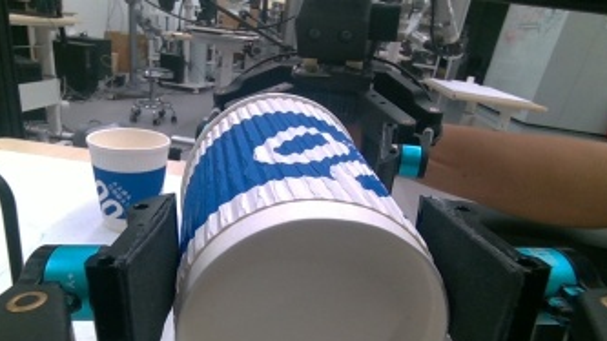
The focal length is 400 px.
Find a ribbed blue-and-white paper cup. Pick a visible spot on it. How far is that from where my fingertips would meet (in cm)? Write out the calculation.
Where the fingertips would meet: at (294, 244), depth ≈ 11.4 cm
Ribbed blue-and-white paper cup: at (310, 305), depth ≈ 7.6 cm
Ahead = object depth - fingertip depth = 7.6 - 11.4 = -3.8 cm
Right of the fingertips ≈ 0.0 cm
Down from the fingertips ≈ 0.9 cm
Total distance = sqrt(ahead^2 + right^2 + down^2) = sqrt((-3.8)^2 + 0.0^2 + 0.9^2) = 3.9 cm
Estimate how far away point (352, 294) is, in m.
0.076
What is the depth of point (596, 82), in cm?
382.3
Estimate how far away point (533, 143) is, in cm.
33.6
